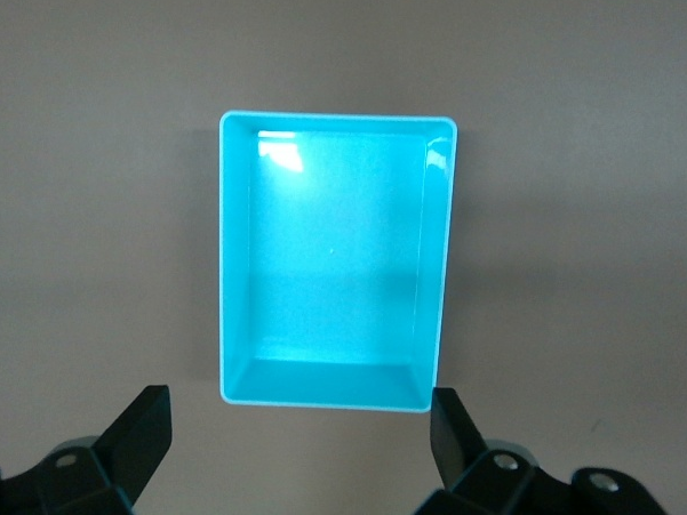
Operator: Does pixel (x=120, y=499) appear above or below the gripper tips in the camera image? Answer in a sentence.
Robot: In the camera image, pixel (x=120, y=499) is below the gripper tips.
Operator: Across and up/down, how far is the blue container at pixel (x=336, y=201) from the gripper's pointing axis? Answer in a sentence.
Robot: The alignment correction needed for the blue container at pixel (x=336, y=201) in the gripper's frame is 20 millimetres right and 83 millimetres up.
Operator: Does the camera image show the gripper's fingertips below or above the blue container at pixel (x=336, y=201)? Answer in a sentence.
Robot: In the camera image, the gripper's fingertips are below the blue container at pixel (x=336, y=201).
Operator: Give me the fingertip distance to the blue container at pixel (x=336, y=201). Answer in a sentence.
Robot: From the end effector fingertips to the blue container it is 412 millimetres.
